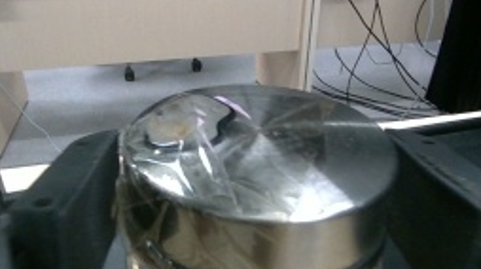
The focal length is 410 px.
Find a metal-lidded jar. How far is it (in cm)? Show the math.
Location: (258, 165)
Edge pixels: (119, 201), (384, 233)
Apparent size = √((384 − 119)² + (233 − 201)²) = 267 px
Physical size ≈ 4.2 cm
Depth = focal length × physical size ÷ apparent size = 410 × 4.2 ÷ 267 = 6.4 cm
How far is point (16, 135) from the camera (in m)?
1.68
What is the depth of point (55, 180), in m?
0.07
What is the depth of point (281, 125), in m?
0.07
